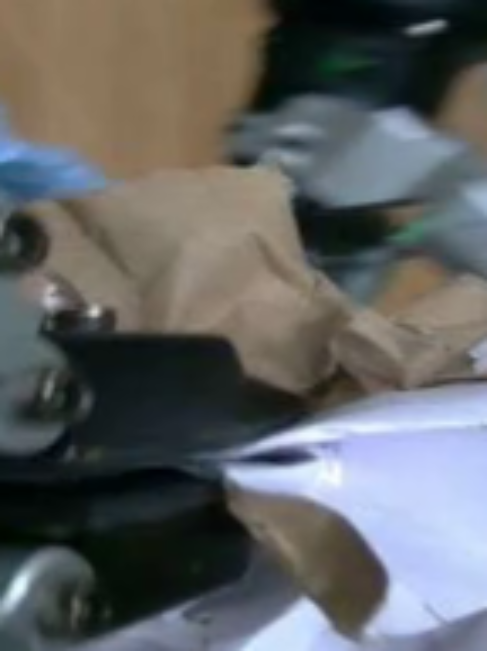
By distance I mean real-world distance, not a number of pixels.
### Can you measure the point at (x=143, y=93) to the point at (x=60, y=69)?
Roughly 8.8 cm.

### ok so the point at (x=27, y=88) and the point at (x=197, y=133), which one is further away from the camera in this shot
The point at (x=197, y=133).

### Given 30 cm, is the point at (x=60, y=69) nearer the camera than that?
No.

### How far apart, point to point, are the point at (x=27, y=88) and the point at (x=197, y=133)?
Roughly 18.2 cm.

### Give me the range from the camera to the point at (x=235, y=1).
Roughly 95.6 cm.

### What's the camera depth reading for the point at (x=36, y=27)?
Roughly 75.4 cm.

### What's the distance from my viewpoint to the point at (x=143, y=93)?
Roughly 83.2 cm.

